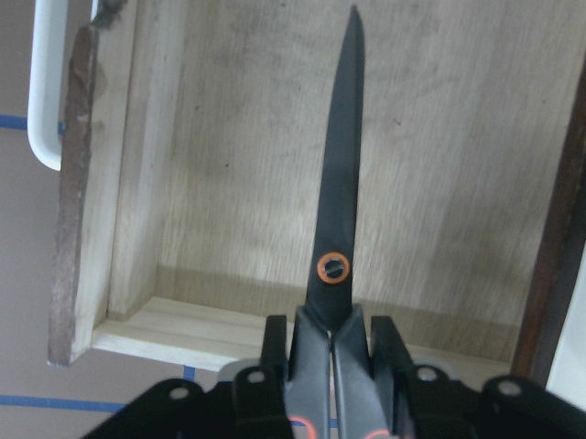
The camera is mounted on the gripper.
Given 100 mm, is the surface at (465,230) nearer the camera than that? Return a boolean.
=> False
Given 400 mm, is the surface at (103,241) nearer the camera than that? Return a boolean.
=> True
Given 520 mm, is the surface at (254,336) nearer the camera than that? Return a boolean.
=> True
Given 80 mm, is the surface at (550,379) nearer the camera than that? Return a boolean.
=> False
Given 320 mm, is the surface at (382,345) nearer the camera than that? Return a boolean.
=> True
